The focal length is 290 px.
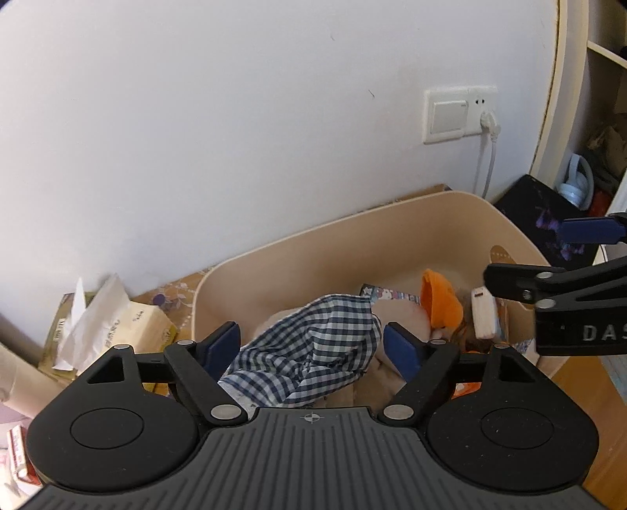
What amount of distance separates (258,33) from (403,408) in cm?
31.8

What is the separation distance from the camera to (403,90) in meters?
0.33

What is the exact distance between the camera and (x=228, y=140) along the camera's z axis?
0.984ft

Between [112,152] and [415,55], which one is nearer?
[112,152]

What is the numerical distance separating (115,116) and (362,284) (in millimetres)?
328

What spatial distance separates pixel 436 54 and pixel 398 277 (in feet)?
1.01

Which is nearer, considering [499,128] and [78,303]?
[78,303]

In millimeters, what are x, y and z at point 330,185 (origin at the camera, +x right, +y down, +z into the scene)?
(24, -98, 396)

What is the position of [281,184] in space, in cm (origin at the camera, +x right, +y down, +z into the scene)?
(-4.0, -9.2, 36.6)

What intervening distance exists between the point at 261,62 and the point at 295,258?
20.6 cm

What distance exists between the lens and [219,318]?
25.2 centimetres

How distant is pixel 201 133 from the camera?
0.28 m

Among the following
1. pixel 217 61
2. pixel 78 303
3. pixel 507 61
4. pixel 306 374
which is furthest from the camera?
pixel 507 61

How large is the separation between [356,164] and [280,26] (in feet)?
0.70

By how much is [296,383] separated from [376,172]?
1.092 ft

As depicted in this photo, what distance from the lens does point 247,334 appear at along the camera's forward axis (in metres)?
0.30

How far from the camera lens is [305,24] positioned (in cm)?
23.5

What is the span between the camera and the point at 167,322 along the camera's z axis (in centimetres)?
31.7

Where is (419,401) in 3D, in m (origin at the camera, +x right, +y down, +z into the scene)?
(0.027, 0.037, 0.064)

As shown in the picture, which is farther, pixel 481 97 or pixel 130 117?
pixel 481 97

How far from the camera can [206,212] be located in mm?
351

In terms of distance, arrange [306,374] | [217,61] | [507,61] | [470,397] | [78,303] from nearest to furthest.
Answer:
[470,397]
[306,374]
[217,61]
[78,303]
[507,61]

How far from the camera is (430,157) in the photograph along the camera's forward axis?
0.43 metres
